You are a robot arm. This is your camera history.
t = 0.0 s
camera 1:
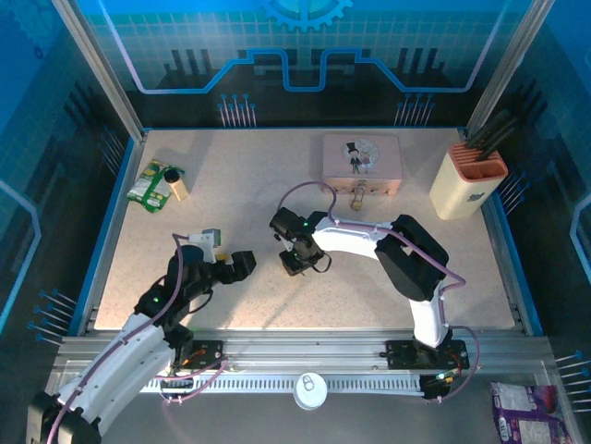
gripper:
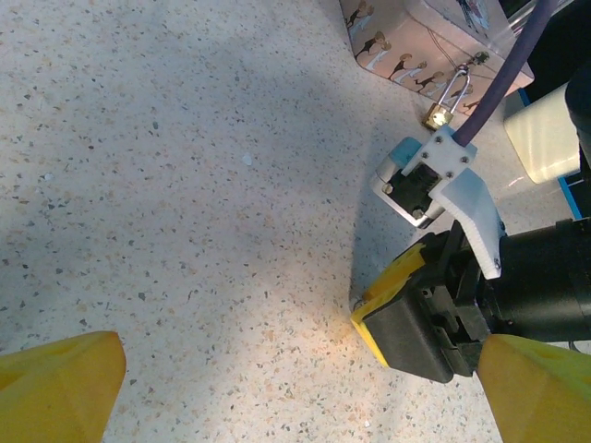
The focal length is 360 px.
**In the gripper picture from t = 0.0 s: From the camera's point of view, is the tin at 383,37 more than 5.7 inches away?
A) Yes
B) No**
A) Yes

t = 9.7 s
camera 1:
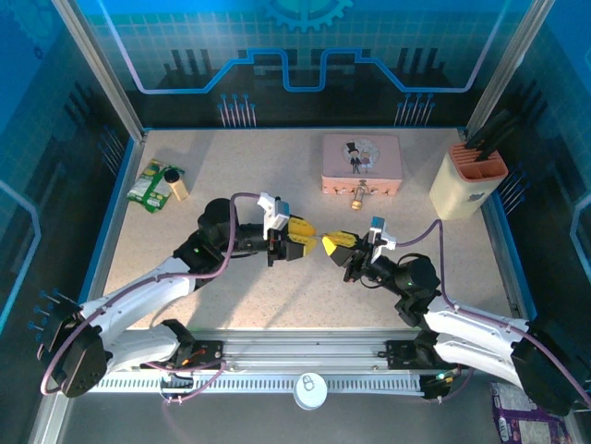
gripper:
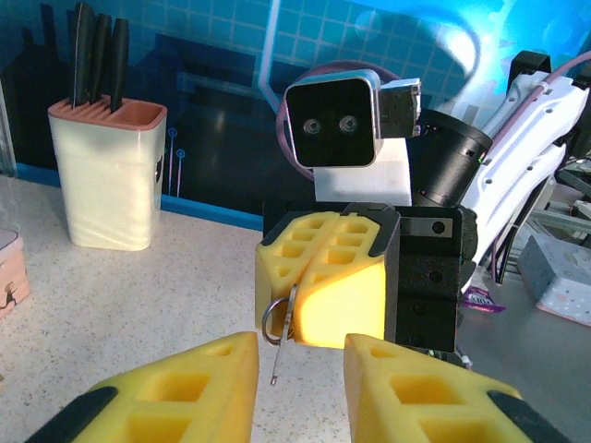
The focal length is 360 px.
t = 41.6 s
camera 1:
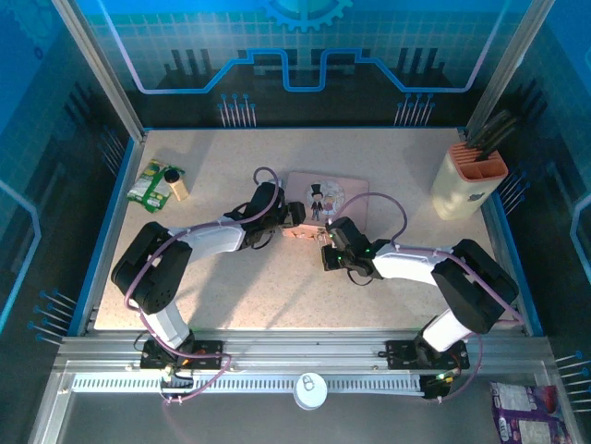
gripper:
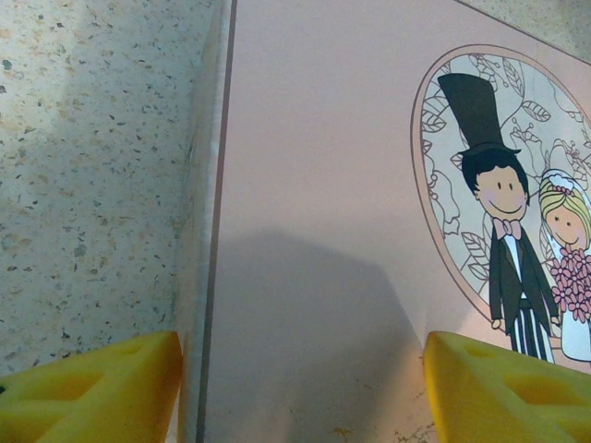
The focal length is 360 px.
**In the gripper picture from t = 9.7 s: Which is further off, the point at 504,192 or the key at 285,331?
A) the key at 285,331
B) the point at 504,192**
B) the point at 504,192

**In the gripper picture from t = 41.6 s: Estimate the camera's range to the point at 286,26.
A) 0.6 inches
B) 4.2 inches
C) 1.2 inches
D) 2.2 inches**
B) 4.2 inches

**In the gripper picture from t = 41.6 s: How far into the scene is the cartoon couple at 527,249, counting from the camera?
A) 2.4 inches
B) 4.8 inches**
B) 4.8 inches

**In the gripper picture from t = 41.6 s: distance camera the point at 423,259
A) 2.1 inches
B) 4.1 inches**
B) 4.1 inches

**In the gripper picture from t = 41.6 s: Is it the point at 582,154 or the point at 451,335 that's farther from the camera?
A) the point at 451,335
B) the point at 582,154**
B) the point at 582,154

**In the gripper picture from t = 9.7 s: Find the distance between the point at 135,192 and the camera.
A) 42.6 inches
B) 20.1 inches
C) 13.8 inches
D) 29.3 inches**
B) 20.1 inches

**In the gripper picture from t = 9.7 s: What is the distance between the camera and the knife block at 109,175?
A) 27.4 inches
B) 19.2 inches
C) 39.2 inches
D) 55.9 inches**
B) 19.2 inches

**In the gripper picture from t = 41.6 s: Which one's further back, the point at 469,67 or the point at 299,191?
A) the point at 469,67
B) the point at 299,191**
A) the point at 469,67

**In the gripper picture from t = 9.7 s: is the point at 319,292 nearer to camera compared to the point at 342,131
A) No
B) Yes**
B) Yes

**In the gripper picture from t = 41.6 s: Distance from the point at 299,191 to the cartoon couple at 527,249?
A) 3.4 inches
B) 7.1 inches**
A) 3.4 inches

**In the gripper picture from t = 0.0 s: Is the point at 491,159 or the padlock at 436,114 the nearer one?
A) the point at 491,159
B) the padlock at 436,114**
B) the padlock at 436,114

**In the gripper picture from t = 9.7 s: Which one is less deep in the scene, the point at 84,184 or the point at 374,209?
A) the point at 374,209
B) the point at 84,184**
A) the point at 374,209

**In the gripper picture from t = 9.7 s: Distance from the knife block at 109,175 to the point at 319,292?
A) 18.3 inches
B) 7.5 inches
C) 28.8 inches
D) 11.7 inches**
A) 18.3 inches

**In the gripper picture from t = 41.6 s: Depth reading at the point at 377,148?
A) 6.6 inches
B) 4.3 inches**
B) 4.3 inches

